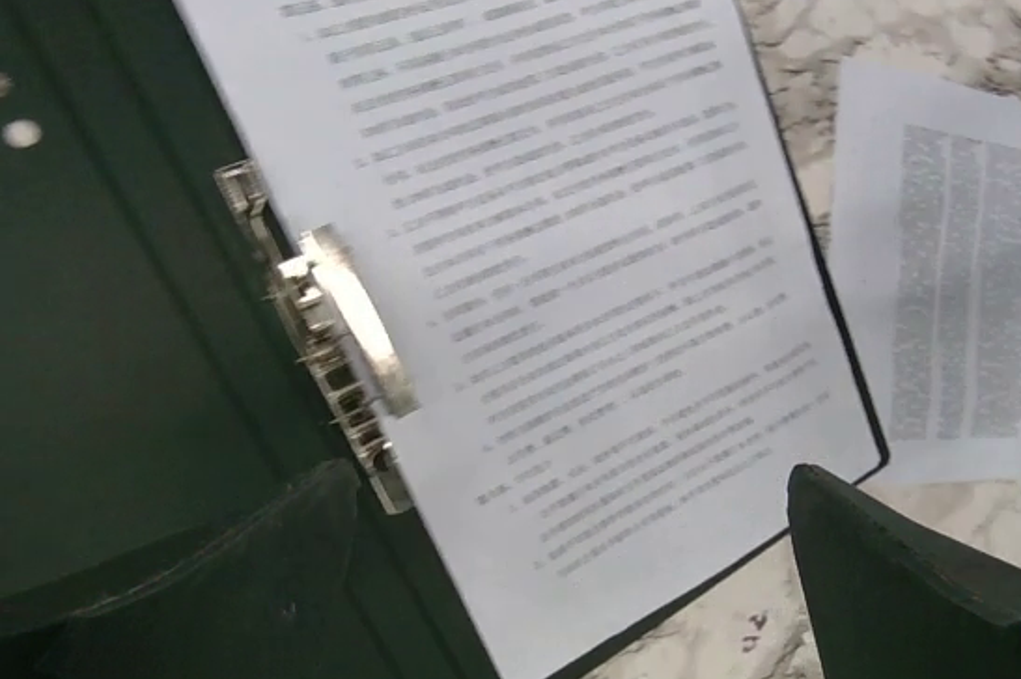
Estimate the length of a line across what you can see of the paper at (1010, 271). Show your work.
Physical size ≈ 20.8 cm
Edge pixels: (1001, 478), (1018, 104)
Size in the image = √((1018 − 1001)² + (478 − 104)²) = 374 px
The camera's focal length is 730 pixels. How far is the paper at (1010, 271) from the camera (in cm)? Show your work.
Depth = focal length × physical size ÷ size in the image = 730 × 20.8 ÷ 374 = 40.6 cm
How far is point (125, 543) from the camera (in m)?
0.24
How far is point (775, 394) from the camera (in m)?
0.34
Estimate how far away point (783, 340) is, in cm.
34.2
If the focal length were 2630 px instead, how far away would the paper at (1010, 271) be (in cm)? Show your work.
Depth = focal length × physical size ÷ size in the image = 2630 × 20.8 ÷ 374 = 146.3 cm
